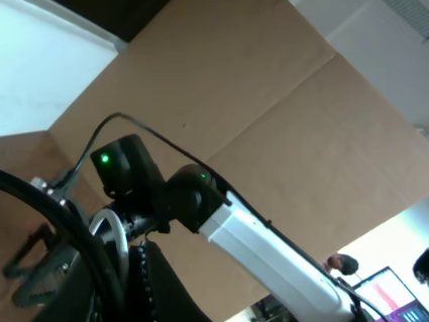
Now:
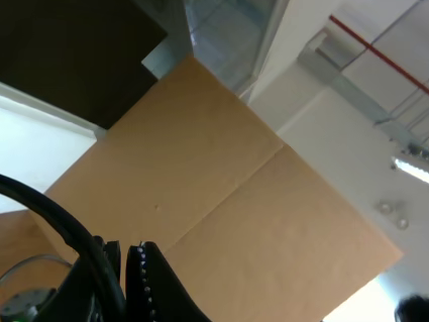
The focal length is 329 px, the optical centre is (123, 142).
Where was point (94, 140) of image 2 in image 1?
[115, 54]
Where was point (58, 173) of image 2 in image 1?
[77, 90]
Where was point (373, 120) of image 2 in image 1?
[424, 35]
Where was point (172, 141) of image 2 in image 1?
[203, 52]
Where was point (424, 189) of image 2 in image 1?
out of view
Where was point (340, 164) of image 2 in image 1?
[377, 84]
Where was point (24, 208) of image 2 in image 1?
[43, 129]
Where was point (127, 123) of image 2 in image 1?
[153, 33]
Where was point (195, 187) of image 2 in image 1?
[228, 103]
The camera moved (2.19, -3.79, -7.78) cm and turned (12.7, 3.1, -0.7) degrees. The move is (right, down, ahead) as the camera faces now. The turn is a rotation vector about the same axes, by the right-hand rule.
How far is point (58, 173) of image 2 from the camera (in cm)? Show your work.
Same point in image 1: (77, 90)
Lens distortion: small
Without the rotation = (77, 90) rotated by (-12.7, -3.1, 0.7) degrees = (59, 163)
Shift in y = 163 - 173 = -10 px
Pixels from centre = 163 - 142 = 21 px
Depth = (focal length * move down - pixels from centre * move ahead) / shift = (329 * (-3.79) - 21 * (-7.78)) / (-10) = (-1246.91 - (-163.38)) / (-10) = -1083.53 / (-10) = 108.4 cm
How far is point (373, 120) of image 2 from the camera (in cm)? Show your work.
Same point in image 1: (424, 35)
Lens distortion: small
Without the rotation = (424, 35) rotated by (-12.7, -3.1, 0.7) degrees = (382, 118)
Shift in x = 382 - 373 = 9 px, too small to triangulate
Depth ~ 311.2 cm
